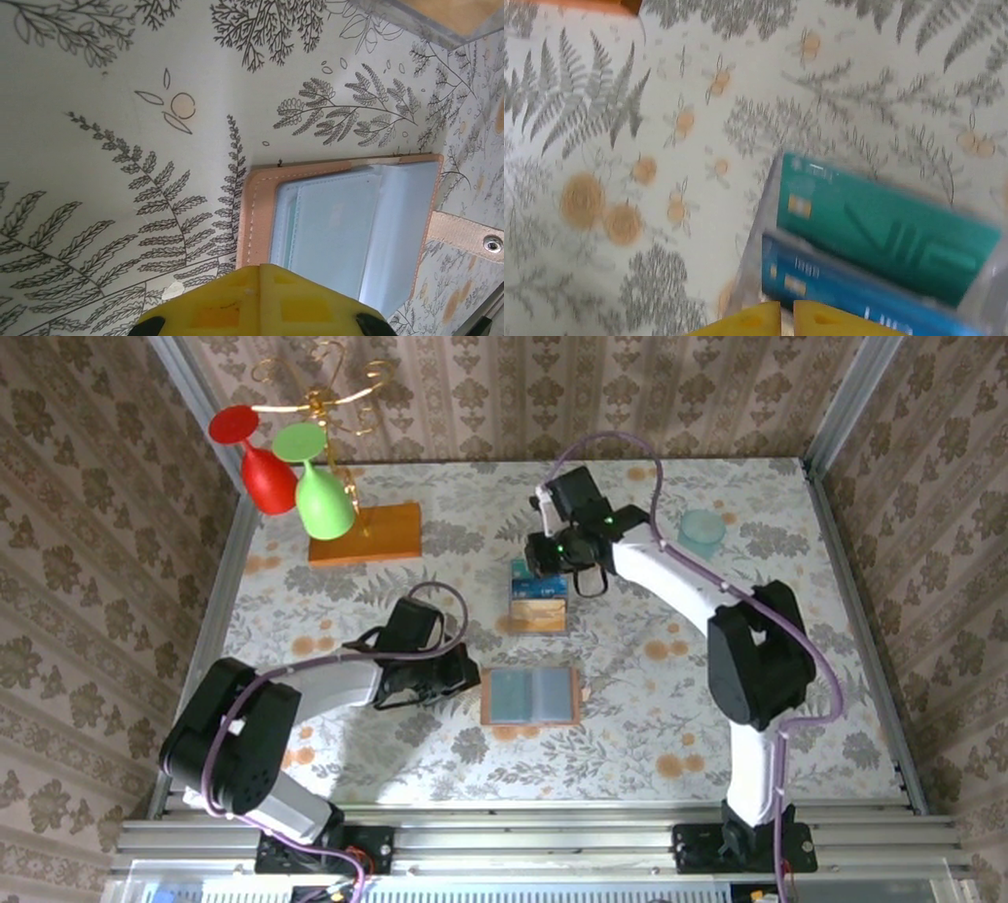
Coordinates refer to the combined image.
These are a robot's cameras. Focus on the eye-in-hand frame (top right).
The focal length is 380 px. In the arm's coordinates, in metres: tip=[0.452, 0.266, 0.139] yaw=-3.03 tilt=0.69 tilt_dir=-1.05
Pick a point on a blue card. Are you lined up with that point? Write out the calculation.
Blue card: at (858, 297)
Spot straight below the gripper: (838, 288)
Error right in the picture: about 0.008 m
Error up in the picture: about -0.004 m
Picture right, in the arm's axes = (cos(yaw), sin(yaw)) = (cos(-3.03), sin(-3.03)) = (-0.994, -0.111)
Picture up, in the arm's axes = (-sin(yaw), cos(yaw)) = (0.111, -0.994)
Move = error right * picture right + error up * picture up = 0.008 * (-0.994, -0.111) + (-0.004) * (0.111, -0.994) = (-0.008, 0.003) m
Goal = tip + move = (0.452, 0.266) + (-0.008, 0.003) = (0.444, 0.269) m
Length of the move = sqrt((-0.008)^2 + 0.003^2) = 0.009 m
Lined up (within 0.02 m)? 0.009 < 0.02, so yes
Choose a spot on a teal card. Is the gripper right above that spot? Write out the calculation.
Teal card: at (897, 229)
Spot straight below the gripper: (838, 288)
Error right in the picture: about 0.025 m
Error up in the picture: about 0.023 m
Picture right, in the arm's axes = (cos(yaw), sin(yaw)) = (cos(-3.03), sin(-3.03)) = (-0.994, -0.111)
Picture up, in the arm's axes = (-sin(yaw), cos(yaw)) = (0.111, -0.994)
Move = error right * picture right + error up * picture up = 0.025 * (-0.994, -0.111) + 0.023 * (0.111, -0.994) = (-0.022, -0.026) m
Goal = tip + move = (0.452, 0.266) + (-0.022, -0.026) = (0.430, 0.240) m
Length of the move = sqrt((-0.022)^2 + (-0.026)^2) = 0.034 m
Lined up (within 0.02 m)? 0.034 >= 0.02, so no
